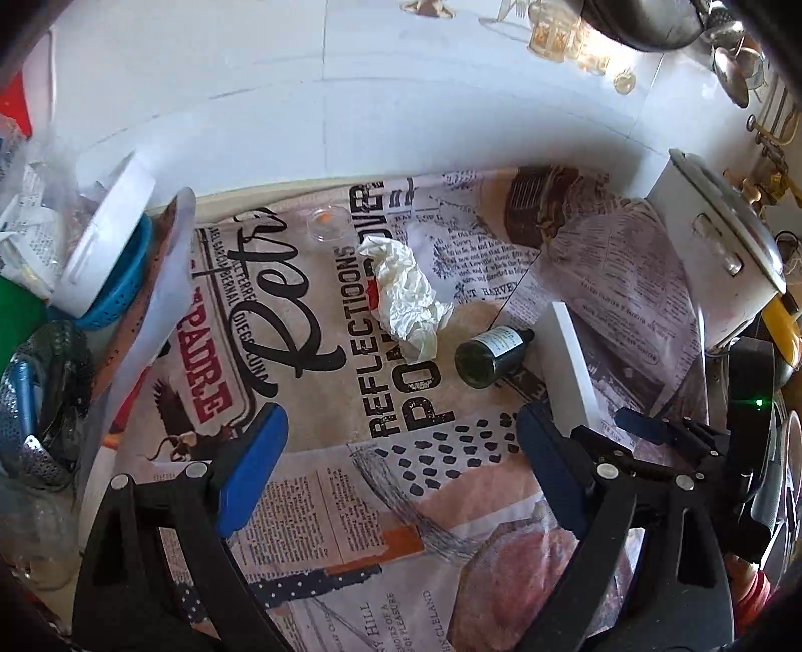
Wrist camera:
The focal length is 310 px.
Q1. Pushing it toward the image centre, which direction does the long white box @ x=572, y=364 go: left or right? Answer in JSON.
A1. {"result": "left"}

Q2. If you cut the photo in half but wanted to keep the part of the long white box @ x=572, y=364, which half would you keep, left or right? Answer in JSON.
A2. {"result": "right"}

